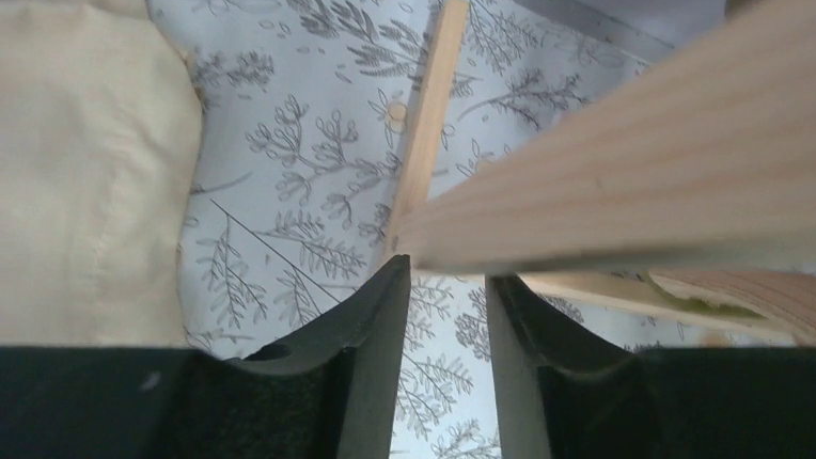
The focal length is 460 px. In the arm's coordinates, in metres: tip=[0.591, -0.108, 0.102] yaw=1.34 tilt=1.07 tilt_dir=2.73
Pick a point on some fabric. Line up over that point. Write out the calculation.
Fabric: pixel (102, 109)
Spot straight below the gripper: (395, 273)
Error right in the image: about -0.123 m
Error up in the image: about 0.061 m
Image right, in the arm's axes = (cos(yaw), sin(yaw)) = (cos(1.34), sin(1.34)) = (0.229, 0.973)
Image up, in the arm's axes = (-sin(yaw), cos(yaw)) = (-0.973, 0.229)
Move = error right * image right + error up * image up = -0.123 * (0.229, 0.973) + 0.061 * (-0.973, 0.229) = (-0.088, -0.106) m
Goal = tip + move = (0.591, -0.108) + (-0.088, -0.106) = (0.503, -0.214) m
Distance to move = sqrt((-0.088)^2 + (-0.106)^2) = 0.138 m
Lined up already (within 0.02 m)? 0.138 >= 0.02, so no
